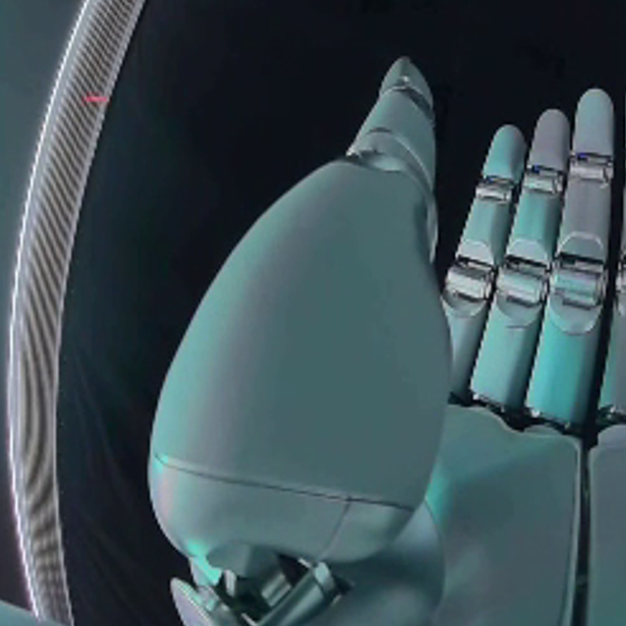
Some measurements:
Question: Depth to pixel (194, 77), please.
Answer: Approx. 88 cm.

Question: Estimate the camera's range to pixel (217, 123).
Answer: Approx. 83 cm.

Question: depth from camera for pixel (278, 21)
Answer: Approx. 76 cm.

Question: How far off is pixel (553, 59) from whoever took this picture?
Answer: Approx. 46 cm.

Question: How far off is pixel (131, 500) from pixel (553, 59)?
Answer: Approx. 141 cm.

